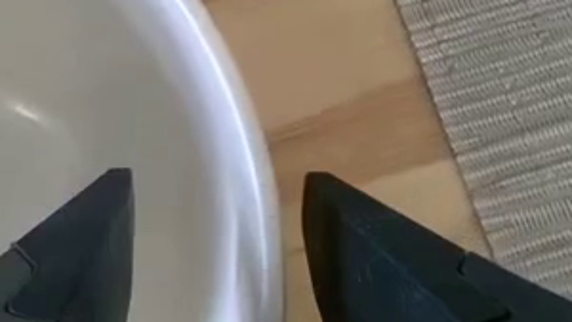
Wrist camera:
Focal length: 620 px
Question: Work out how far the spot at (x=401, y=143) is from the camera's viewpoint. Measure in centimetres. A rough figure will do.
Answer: The depth of the spot at (x=401, y=143) is 17 cm.

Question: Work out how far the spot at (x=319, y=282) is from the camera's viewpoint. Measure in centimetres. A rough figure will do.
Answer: The depth of the spot at (x=319, y=282) is 10 cm.

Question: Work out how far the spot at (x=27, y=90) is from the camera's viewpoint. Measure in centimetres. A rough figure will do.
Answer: The depth of the spot at (x=27, y=90) is 14 cm.

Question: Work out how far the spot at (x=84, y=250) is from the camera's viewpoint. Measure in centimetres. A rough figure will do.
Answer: The depth of the spot at (x=84, y=250) is 7 cm.

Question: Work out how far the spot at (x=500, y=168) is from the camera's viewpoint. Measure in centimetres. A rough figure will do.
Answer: The depth of the spot at (x=500, y=168) is 17 cm.

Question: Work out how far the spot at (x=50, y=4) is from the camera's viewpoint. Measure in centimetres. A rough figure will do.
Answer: The depth of the spot at (x=50, y=4) is 12 cm.

